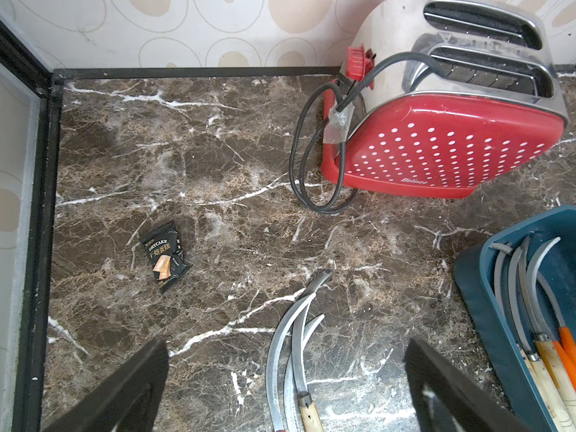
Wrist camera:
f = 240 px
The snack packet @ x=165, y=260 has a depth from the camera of three hundred twenty-seven millimetres.
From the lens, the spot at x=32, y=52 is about three hundred eighty-three millimetres away.
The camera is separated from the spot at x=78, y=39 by three hundred seventy-nine millimetres.
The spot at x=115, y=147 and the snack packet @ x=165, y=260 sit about one hundred ninety-four millimetres from each other.
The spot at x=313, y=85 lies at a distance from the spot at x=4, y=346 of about five hundred ninety-nine millimetres.
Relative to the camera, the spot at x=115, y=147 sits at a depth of three hundred seventy-six millimetres.
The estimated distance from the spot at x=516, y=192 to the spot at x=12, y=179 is eight hundred sixty-six millimetres.
